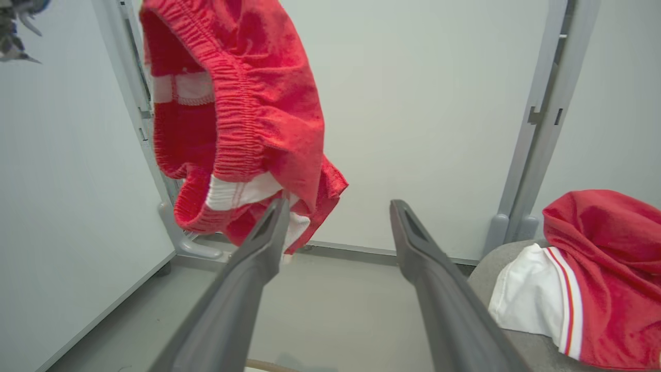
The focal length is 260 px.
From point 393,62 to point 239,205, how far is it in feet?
1.861

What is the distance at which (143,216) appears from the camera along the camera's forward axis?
2.371ft

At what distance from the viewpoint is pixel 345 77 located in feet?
1.982

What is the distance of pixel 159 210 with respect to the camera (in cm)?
76.6

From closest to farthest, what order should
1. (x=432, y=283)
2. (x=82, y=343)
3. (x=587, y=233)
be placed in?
1. (x=432, y=283)
2. (x=587, y=233)
3. (x=82, y=343)

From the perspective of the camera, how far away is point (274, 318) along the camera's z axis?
705mm

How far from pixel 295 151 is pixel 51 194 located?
671 mm

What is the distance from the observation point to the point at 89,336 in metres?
0.660

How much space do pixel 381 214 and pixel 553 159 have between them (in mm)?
433

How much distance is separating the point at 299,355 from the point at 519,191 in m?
0.688

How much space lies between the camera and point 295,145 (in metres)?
0.149

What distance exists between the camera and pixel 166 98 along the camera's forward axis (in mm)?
151

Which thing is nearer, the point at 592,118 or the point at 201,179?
the point at 201,179

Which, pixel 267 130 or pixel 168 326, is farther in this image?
pixel 168 326

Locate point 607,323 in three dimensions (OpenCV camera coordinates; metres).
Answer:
(0.274, 0.118, 0.232)

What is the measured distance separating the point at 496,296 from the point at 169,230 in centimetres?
88.8

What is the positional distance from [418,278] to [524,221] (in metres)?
0.741

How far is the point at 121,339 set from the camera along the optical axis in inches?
25.78

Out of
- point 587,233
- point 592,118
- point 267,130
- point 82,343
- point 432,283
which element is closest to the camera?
point 432,283

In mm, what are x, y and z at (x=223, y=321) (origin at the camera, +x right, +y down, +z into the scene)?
(-27, 29, 63)

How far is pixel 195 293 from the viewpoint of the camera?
2.609ft

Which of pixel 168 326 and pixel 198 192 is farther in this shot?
pixel 168 326

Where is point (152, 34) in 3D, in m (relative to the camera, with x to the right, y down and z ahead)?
(-0.092, -0.088, 0.124)
